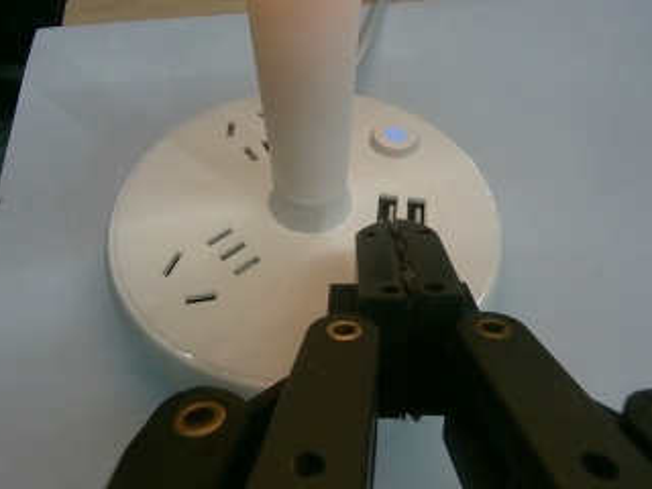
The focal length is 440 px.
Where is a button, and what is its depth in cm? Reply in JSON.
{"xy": [394, 137], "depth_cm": 14.5}
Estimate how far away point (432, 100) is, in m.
0.212
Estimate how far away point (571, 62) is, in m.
0.241
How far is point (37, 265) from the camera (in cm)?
14.7
